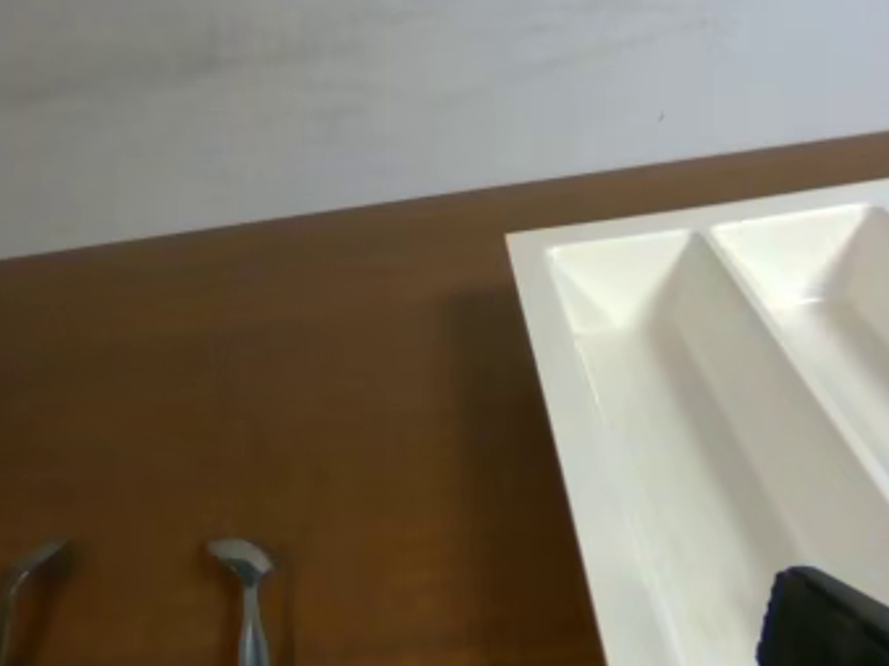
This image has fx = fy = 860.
Prompt: How far are you from the thin metal utensil at (245, 559)? Measure from the fingertips. [cm]
Response: Around 24.8 centimetres to the thin metal utensil at (245, 559).

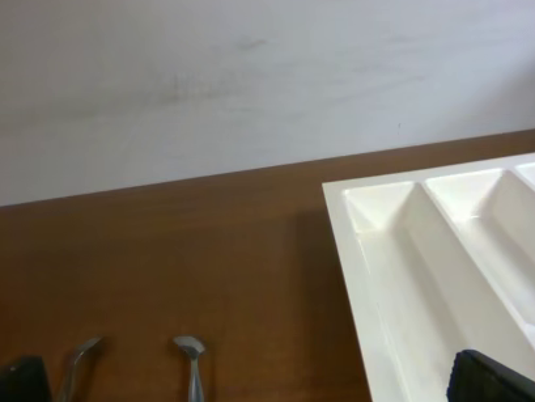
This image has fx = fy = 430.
Prompt: How far are you from the thin metal utensil at (189, 342)? Measure from the fingertips. [cm]
Response: Around 25.2 centimetres to the thin metal utensil at (189, 342).

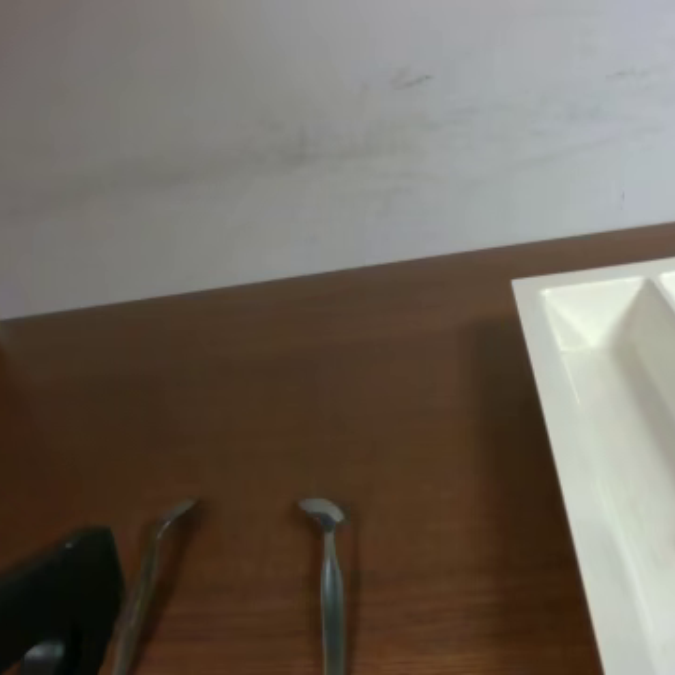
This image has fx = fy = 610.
Prompt: How far are you from the shiny metal spoon at (321, 509)? Measure from the fingertips. [cm]
Response: Around 25.0 centimetres to the shiny metal spoon at (321, 509).

